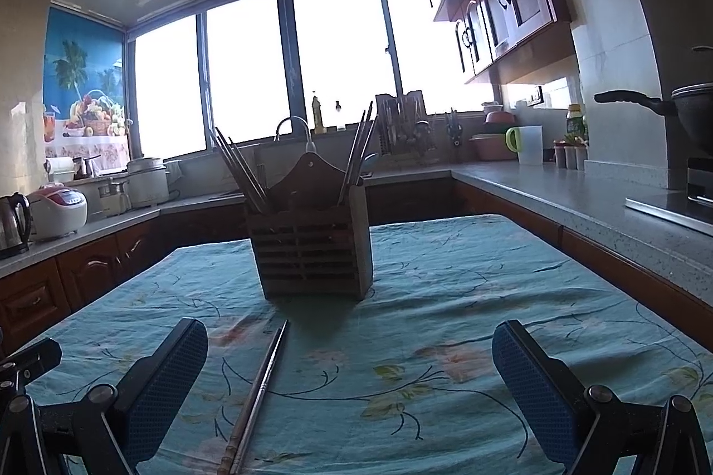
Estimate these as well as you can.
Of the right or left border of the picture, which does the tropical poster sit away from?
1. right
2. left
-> 1.
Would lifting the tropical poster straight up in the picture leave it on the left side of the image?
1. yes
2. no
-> 1.
